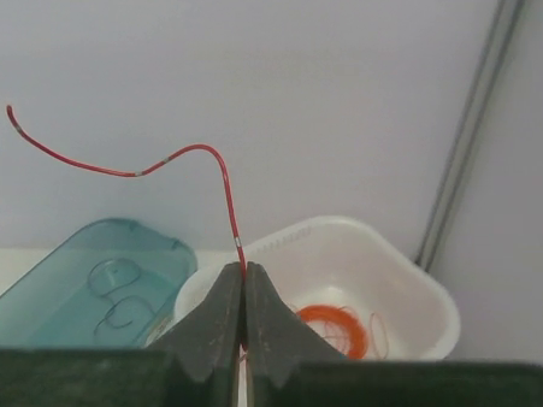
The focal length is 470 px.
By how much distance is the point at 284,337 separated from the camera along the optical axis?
0.08 metres

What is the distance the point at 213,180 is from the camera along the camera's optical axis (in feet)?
2.64

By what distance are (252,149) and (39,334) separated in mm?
474

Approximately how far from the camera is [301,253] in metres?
0.78

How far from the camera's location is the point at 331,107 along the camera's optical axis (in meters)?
0.71

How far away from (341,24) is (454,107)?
218 mm

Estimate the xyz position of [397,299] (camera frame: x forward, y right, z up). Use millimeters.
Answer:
(739, 197, -150)

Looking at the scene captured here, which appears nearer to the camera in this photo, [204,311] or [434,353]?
[204,311]

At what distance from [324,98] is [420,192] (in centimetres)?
25.2

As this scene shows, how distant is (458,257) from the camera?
0.79 m

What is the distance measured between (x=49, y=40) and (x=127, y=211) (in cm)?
32.4

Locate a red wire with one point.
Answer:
(136, 175)

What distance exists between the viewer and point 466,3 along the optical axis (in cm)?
61.7

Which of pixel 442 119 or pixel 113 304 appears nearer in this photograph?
pixel 442 119

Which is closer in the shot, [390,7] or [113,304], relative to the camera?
[390,7]

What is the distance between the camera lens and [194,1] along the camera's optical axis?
0.61 metres

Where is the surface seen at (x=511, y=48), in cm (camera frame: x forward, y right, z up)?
(62.1, 30.5, 19.7)

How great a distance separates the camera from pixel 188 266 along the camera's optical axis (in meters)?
0.79
